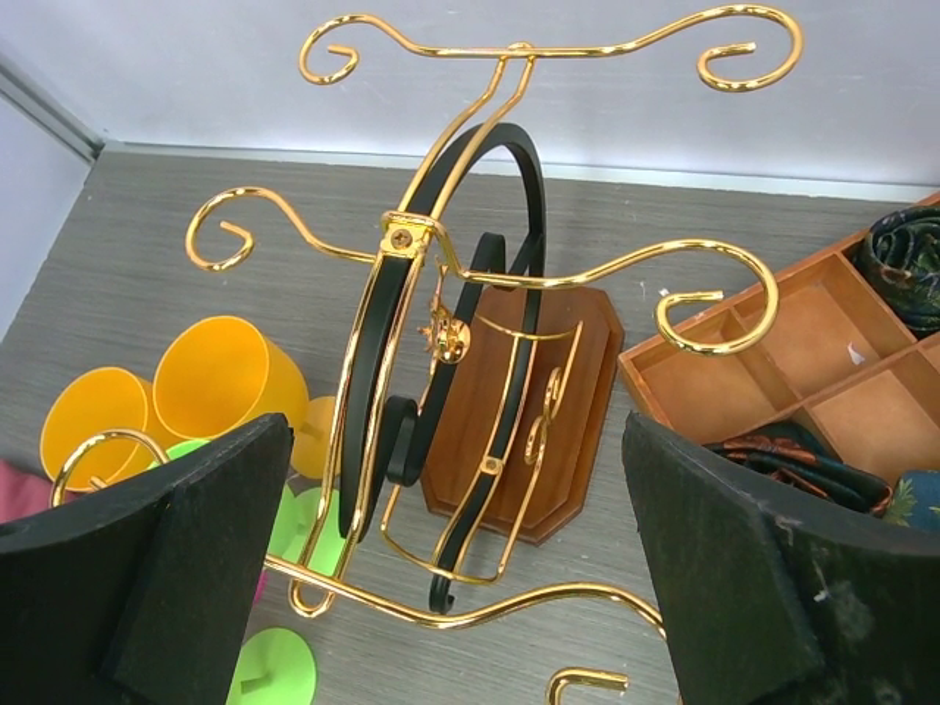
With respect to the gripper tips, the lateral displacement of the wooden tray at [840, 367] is 11.2 inches right.
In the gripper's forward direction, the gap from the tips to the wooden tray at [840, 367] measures 7.3 inches.
